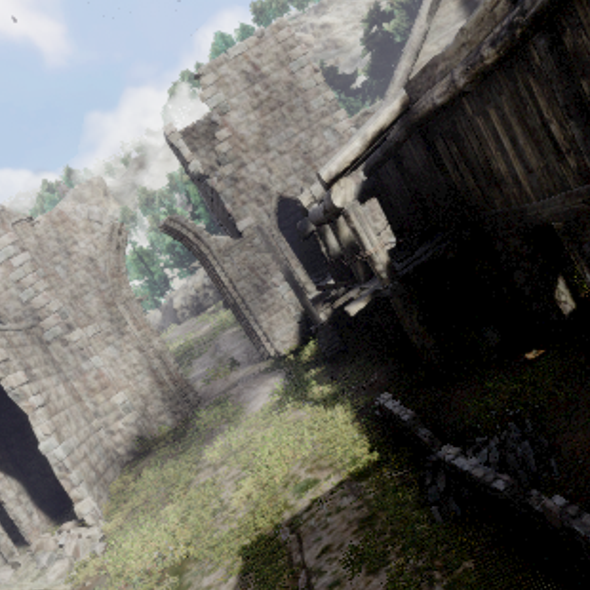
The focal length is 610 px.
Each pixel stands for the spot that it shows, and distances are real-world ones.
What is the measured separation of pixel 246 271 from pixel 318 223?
8172 millimetres

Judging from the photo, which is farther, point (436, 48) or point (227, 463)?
point (436, 48)

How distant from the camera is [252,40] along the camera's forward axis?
949 inches

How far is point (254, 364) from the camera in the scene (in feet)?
80.2

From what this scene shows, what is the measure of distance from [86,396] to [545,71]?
1921cm

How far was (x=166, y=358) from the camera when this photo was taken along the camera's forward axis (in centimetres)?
2323

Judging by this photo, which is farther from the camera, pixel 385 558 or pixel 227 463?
pixel 227 463

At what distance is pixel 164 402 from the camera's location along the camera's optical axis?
75.6 ft

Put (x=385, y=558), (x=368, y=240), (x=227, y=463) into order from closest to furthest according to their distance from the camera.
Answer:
(x=385, y=558), (x=368, y=240), (x=227, y=463)

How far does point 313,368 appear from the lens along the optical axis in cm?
1967

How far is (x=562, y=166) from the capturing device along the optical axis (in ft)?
28.8

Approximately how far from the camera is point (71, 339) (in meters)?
22.3

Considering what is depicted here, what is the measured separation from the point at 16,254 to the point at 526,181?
61.1 feet

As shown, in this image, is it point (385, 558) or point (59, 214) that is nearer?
point (385, 558)

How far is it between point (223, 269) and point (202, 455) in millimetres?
8272

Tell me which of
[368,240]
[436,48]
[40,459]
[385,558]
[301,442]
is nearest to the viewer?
[385,558]

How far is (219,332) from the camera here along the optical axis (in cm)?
3903

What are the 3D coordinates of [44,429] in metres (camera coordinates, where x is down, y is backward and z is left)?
(3.90, -17.32, 7.27)

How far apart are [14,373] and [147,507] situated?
18.2 feet

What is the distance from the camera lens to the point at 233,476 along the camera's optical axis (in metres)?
14.4

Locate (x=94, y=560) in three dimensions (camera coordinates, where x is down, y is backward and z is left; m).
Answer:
(6.37, -14.25, 4.83)

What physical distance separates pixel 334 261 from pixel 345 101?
55.8 meters

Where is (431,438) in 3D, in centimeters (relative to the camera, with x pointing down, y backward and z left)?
(225, -946, -211)
